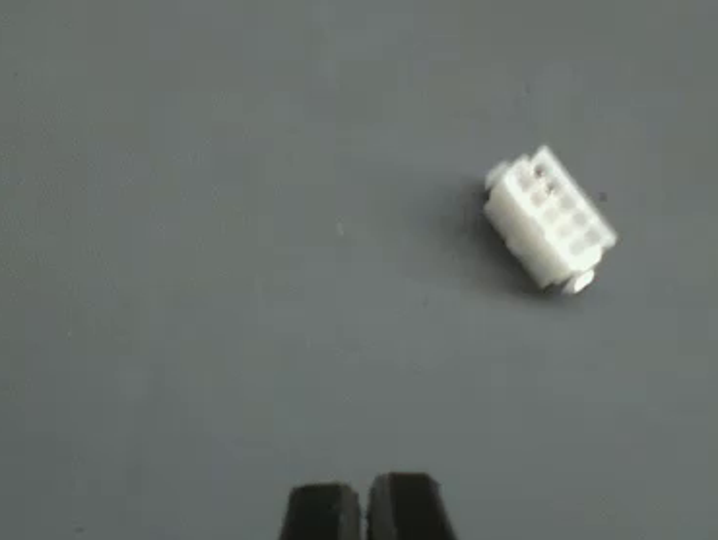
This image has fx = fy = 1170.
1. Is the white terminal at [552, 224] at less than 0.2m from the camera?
no
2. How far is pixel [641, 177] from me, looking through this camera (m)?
0.270m
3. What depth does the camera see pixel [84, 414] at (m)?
0.249m
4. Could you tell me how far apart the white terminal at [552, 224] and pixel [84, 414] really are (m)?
0.106m
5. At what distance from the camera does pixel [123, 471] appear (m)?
0.247m
